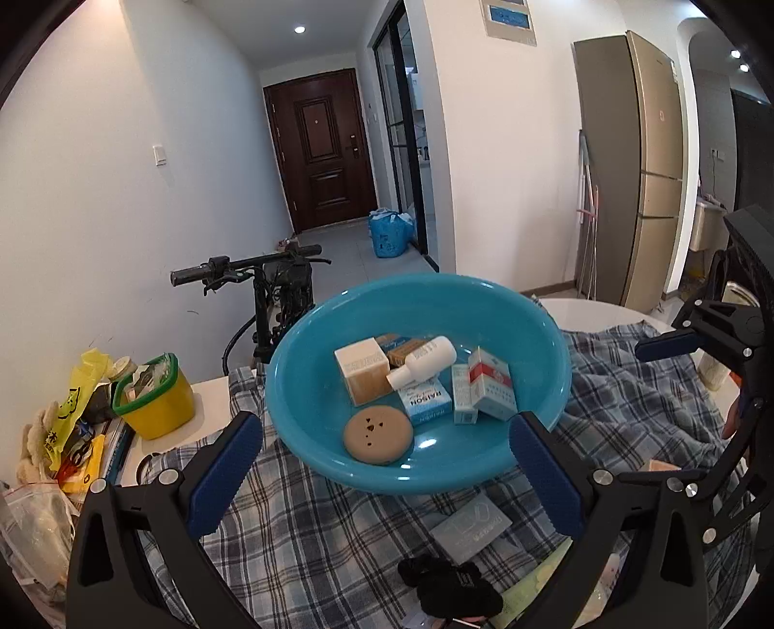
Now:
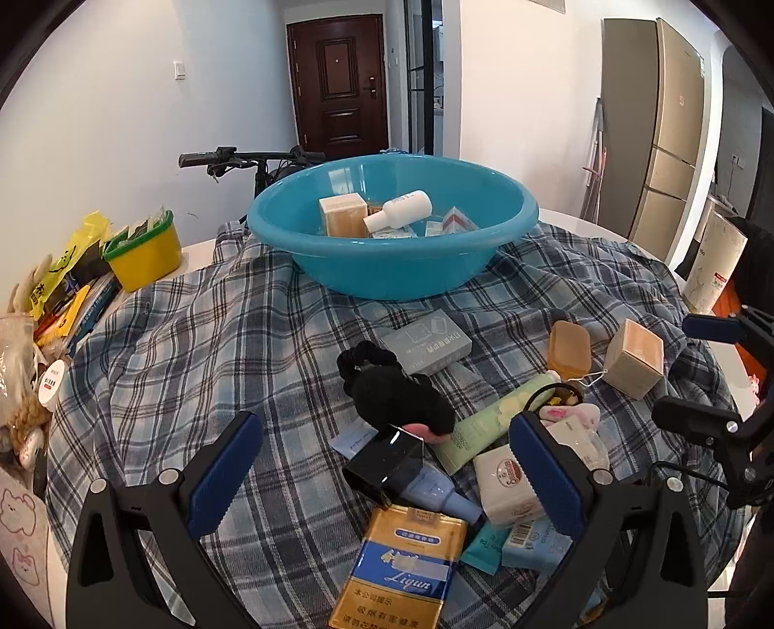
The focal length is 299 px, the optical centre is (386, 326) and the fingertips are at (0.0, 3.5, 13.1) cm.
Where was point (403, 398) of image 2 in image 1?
[463, 604]
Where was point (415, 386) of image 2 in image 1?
[472, 591]
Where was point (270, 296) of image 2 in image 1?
[311, 488]
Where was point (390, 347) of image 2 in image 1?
[440, 541]
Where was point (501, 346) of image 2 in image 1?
[536, 508]
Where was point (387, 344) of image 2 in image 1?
[437, 538]
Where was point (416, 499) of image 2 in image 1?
out of view
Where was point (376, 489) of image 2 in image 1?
out of view
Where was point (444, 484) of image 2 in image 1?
out of view
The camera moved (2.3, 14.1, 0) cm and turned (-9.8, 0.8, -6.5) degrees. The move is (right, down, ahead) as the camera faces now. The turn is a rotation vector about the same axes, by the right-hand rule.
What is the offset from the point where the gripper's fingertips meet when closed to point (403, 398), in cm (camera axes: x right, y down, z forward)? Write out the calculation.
Same point in image 1: (463, 604)
Lens distortion: too large to triangulate
Depth ~ 17.5 cm
Right of the camera = (x - centre x) * depth / focal length = (403 - 386) * 17.5 / 299 = 1.0 cm
Down from the camera = (y - centre y) * depth / focal length = (398 - 326) * 17.5 / 299 = 4.2 cm
From the fingertips = (right, down, depth) - fingertips = (1.0, 4.2, 17.5) - (0.0, 3.5, 13.1) = (1.0, 0.7, 4.4) cm
Between the fingers? no
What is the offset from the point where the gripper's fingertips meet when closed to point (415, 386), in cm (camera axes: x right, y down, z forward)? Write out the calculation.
Same point in image 1: (472, 591)
Lens distortion: too large to triangulate
Depth ~ 18.2 cm
Right of the camera = (x - centre x) * depth / focal length = (415 - 386) * 18.2 / 299 = 1.8 cm
Down from the camera = (y - centre y) * depth / focal length = (386 - 326) * 18.2 / 299 = 3.7 cm
From the fingertips = (right, down, depth) - fingertips = (1.8, 3.7, 18.2) - (0.0, 3.5, 13.1) = (1.8, 0.2, 5.1) cm
Between the fingers? no
